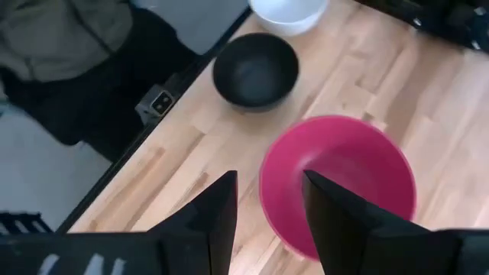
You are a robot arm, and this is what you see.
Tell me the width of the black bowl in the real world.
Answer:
Around 144 millimeters
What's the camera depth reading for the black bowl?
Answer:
Around 472 millimeters
